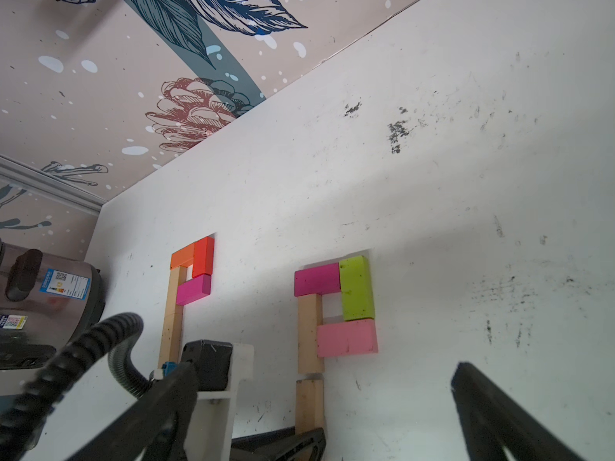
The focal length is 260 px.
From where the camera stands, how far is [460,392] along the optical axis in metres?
0.089

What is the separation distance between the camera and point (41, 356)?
0.512m

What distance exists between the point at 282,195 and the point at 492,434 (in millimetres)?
359

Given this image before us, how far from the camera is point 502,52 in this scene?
28.9 cm

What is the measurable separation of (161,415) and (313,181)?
32.6 cm

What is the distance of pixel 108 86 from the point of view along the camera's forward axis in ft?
1.795

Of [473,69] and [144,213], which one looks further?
[144,213]

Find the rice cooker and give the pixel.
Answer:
(14, 295)

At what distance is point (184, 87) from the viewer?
550 mm

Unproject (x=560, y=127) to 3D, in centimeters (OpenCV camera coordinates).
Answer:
(24.0, -9.1, 23.1)

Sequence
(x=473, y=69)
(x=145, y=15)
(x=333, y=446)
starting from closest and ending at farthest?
1. (x=333, y=446)
2. (x=473, y=69)
3. (x=145, y=15)

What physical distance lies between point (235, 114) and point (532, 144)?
1.799 ft

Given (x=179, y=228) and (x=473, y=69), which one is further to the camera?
(x=179, y=228)

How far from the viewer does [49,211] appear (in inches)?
29.40

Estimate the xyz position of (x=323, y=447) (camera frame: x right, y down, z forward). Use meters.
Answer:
(0.016, 0.185, 0.241)

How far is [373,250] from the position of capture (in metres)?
0.291

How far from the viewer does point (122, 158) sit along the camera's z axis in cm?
70.2

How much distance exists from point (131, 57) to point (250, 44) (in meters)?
0.223
